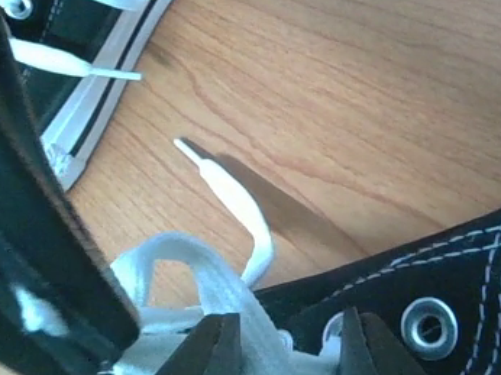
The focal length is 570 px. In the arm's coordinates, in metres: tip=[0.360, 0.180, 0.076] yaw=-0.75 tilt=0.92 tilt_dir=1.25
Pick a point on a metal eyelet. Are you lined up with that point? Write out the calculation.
Metal eyelet: pixel (429, 320)
Spot straight below the gripper: (289, 343)
Offset right in the image ≈ 0.021 m
Offset up in the image ≈ 0.003 m
Image right, in the arm's axes = (cos(yaw), sin(yaw)) = (cos(-0.75), sin(-0.75)) = (0.732, -0.682)
Image up, in the arm's axes = (-sin(yaw), cos(yaw)) = (0.682, 0.732)
Move = offset right × image right + offset up × image up = 0.021 × (0.732, -0.682) + 0.003 × (0.682, 0.732) = (0.017, -0.012) m
Target = tip + move = (0.360, 0.180) + (0.017, -0.012) = (0.377, 0.168) m
Distance to move = √(0.017² + (-0.012)²) = 0.021 m
Lined up (within 0.02 m)? 0.021 ≥ 0.02, so no
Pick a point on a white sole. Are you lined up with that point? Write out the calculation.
White sole: pixel (90, 103)
Spot straight below the gripper: (289, 343)
Offset right in the image ≈ -0.114 m
Offset up in the image ≈ 0.088 m
Image right, in the arm's axes = (cos(yaw), sin(yaw)) = (cos(-0.75), sin(-0.75)) = (0.732, -0.682)
Image up, in the arm's axes = (-sin(yaw), cos(yaw)) = (0.682, 0.732)
Move = offset right × image right + offset up × image up = -0.114 × (0.732, -0.682) + 0.088 × (0.682, 0.732) = (-0.023, 0.142) m
Target = tip + move = (0.360, 0.180) + (-0.023, 0.142) = (0.337, 0.322) m
Distance to move = √((-0.023)² + 0.142²) = 0.144 m
Lined up (within 0.02 m)? 0.144 ≥ 0.02, so no
